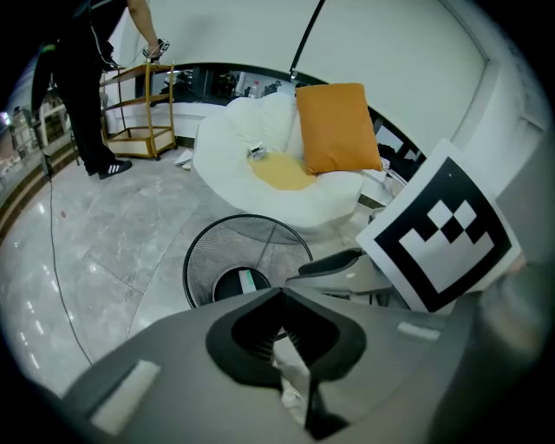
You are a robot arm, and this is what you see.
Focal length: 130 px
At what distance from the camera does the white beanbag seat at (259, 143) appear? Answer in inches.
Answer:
20.6 inches
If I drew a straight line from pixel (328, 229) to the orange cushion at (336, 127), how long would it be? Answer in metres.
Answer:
0.482 metres
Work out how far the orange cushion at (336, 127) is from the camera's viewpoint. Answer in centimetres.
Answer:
50.2 centimetres
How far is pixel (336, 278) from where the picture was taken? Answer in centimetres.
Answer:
9.8 centimetres
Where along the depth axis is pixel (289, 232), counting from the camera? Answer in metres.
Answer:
0.285 metres
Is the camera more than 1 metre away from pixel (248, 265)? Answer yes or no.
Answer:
no
